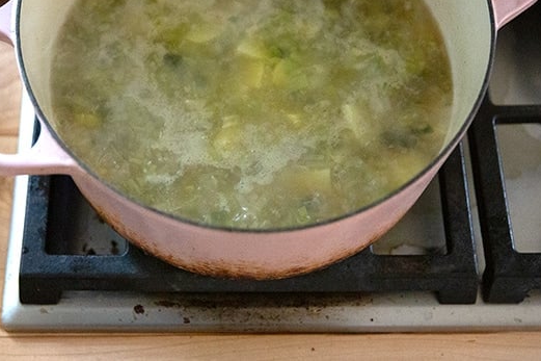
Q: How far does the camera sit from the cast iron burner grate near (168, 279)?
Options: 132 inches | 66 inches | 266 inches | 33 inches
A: 33 inches
